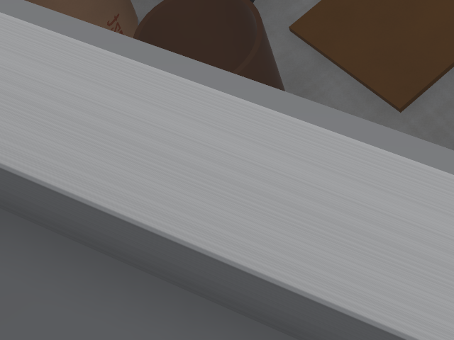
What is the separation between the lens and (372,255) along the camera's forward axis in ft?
2.037

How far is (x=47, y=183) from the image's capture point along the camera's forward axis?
770 millimetres

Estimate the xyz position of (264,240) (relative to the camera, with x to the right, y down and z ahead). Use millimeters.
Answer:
(17, 32, 672)

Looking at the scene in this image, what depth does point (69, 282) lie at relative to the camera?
2.647ft

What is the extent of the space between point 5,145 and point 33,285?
0.093 meters

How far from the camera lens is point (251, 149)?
0.602m

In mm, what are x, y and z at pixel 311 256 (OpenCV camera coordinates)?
(38, 39, 657)

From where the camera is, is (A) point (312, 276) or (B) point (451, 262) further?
(A) point (312, 276)

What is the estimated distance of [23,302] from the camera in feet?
2.646

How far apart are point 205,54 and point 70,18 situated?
202 mm

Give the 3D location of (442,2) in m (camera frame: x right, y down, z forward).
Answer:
(0.126, -0.098, 0.858)

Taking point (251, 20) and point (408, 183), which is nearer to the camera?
point (408, 183)

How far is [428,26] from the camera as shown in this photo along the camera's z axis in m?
0.850

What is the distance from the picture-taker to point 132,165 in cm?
68.6

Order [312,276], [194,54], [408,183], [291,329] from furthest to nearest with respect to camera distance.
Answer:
[194,54], [291,329], [312,276], [408,183]

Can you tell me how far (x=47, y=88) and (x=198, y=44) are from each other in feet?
0.509

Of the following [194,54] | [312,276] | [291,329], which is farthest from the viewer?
[194,54]

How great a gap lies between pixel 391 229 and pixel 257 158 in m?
0.063

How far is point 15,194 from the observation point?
81.3cm

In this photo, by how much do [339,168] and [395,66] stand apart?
0.909 ft

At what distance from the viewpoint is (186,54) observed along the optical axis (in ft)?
2.643

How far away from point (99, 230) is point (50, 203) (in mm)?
32
